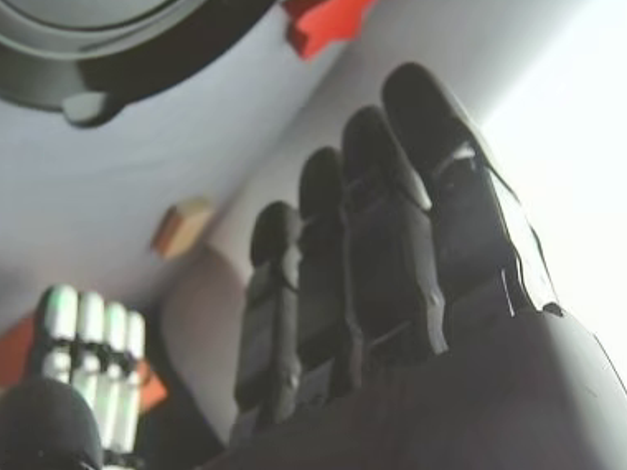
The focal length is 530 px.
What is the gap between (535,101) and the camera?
0.33m

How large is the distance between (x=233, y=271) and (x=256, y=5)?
0.881 feet

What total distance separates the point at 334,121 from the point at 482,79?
0.323 ft

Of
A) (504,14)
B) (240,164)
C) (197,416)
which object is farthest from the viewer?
(197,416)

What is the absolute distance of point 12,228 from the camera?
0.28 meters

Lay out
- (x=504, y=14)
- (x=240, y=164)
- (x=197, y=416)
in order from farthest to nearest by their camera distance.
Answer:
(x=197, y=416) > (x=240, y=164) > (x=504, y=14)

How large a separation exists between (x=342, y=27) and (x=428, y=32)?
0.211ft

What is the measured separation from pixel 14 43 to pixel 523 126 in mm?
277

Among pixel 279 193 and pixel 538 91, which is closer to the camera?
pixel 538 91

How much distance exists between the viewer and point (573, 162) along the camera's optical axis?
1.119ft

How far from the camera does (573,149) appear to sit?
0.34 m

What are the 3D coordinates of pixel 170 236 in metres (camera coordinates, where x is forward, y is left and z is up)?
(0.402, 0.108, -0.001)

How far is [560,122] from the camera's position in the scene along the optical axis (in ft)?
1.10

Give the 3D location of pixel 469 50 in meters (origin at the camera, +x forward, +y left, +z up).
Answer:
(0.332, -0.090, 0.105)

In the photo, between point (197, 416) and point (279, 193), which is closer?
point (279, 193)

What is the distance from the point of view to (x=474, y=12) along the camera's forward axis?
0.32m

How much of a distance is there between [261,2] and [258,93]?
94 millimetres

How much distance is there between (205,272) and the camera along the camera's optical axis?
0.48 m

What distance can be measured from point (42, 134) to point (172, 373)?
35.2 cm

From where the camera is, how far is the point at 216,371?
49.8cm

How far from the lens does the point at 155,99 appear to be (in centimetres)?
27.5

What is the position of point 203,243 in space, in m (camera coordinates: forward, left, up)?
(0.470, 0.097, -0.007)
